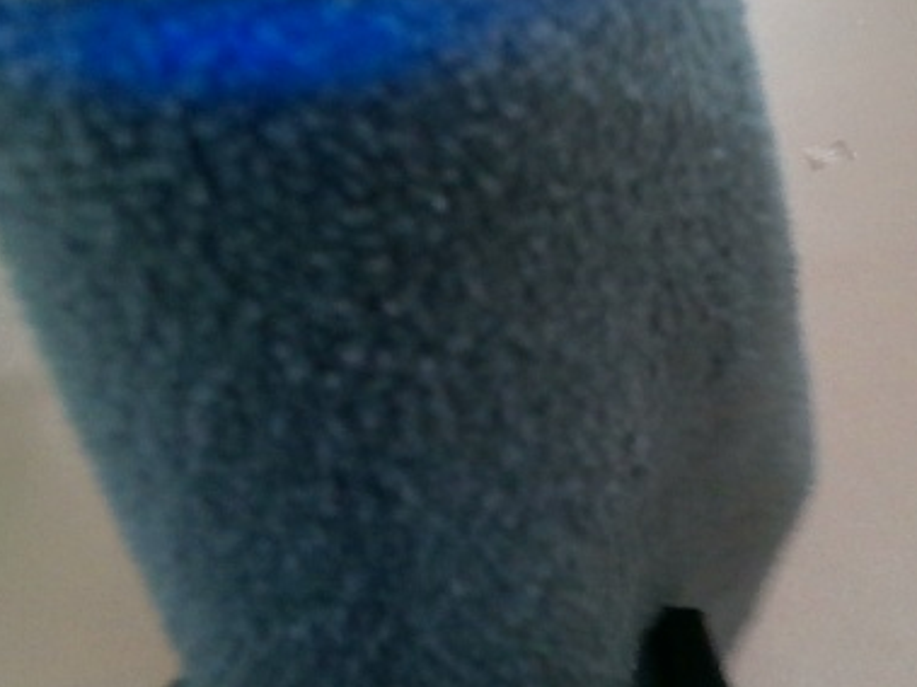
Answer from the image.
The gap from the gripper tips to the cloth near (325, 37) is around 118 millimeters.
